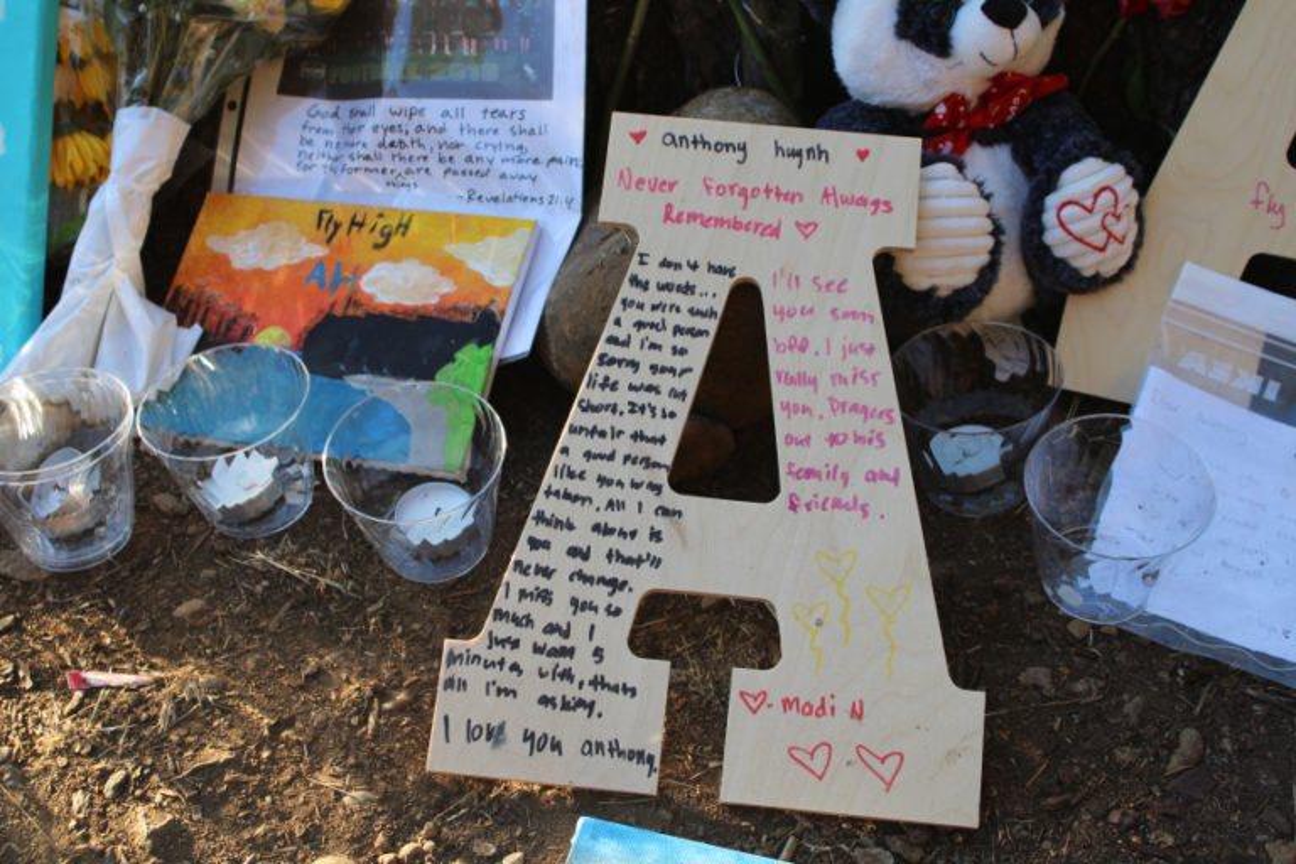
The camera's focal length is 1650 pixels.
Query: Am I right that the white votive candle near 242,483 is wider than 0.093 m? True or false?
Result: False
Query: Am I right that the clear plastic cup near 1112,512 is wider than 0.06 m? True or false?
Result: True
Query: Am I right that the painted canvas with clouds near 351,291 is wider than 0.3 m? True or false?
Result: False
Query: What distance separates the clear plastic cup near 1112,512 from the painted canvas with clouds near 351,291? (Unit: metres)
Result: 0.435 m
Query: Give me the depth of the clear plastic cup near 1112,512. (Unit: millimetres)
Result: 852 mm
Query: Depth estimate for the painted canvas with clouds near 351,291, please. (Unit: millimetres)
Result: 938 mm
